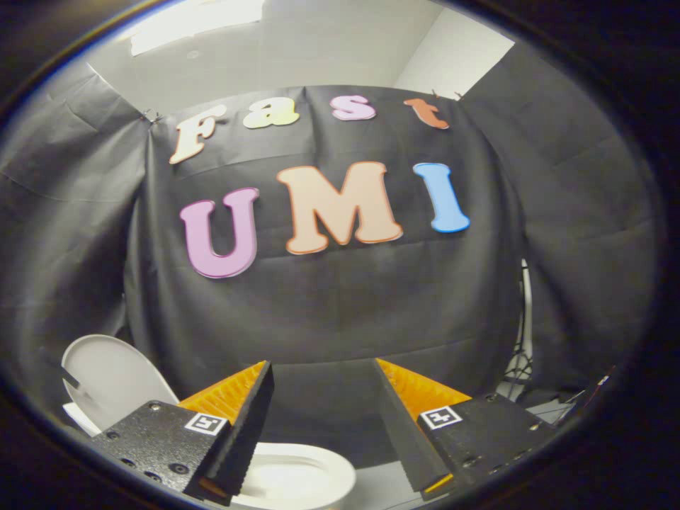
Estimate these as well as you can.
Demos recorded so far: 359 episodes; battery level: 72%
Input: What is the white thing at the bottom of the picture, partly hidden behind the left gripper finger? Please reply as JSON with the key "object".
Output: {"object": "a white, rounded, shallow item with a raised rim"}
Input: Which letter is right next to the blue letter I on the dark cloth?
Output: The large orange letter M is next to the blue I, on its left.
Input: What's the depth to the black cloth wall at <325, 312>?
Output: The camera is separated from the black cloth wall at <325, 312> by 638 mm.
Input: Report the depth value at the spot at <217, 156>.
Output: The depth of the spot at <217, 156> is 718 mm.
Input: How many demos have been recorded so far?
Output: So far, 359 episodes have been recorded.
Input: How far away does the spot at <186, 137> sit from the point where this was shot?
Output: From the viewpoint of this photo, the spot at <186, 137> is 725 mm away.
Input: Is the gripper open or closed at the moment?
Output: The gripper is open, with a clear gap between its two fingers.
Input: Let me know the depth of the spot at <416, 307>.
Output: Along the camera's viewing axis, the spot at <416, 307> is 653 mm out.
